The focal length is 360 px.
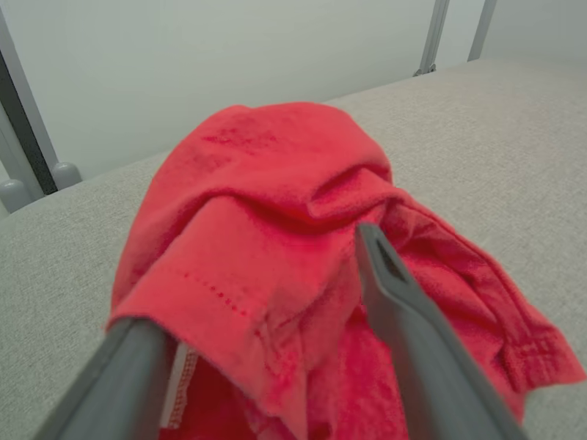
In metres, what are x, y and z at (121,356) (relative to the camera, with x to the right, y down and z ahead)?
(-0.032, 0.025, 0.065)

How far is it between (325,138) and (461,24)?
112.8cm

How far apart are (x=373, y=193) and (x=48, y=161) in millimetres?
628

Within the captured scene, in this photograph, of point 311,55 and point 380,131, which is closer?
point 380,131

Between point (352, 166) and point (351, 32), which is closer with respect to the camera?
point (352, 166)

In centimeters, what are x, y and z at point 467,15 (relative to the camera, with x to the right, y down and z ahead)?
(49.0, -57.9, 99.0)

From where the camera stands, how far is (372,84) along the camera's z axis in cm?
101.7

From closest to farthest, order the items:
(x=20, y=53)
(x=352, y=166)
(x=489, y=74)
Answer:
1. (x=352, y=166)
2. (x=20, y=53)
3. (x=489, y=74)

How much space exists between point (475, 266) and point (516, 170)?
0.244 m

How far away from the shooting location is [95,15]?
0.508 meters

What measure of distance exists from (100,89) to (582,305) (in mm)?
663

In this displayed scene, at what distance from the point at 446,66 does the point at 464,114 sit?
0.782 meters

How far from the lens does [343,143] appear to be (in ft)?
0.454

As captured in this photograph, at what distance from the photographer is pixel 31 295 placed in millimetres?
245

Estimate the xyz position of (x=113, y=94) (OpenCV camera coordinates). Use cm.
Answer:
(-30.3, -21.0, 58.7)

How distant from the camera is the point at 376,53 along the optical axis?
96.0cm

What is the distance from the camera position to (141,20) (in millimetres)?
552

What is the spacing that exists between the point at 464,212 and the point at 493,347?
16.4cm

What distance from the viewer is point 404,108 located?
0.479 m

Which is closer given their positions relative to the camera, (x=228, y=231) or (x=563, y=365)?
(x=228, y=231)

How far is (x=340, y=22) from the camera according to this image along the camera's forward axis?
81.5 cm

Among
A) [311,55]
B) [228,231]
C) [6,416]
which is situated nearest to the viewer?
[228,231]

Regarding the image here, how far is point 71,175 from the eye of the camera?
60.5cm
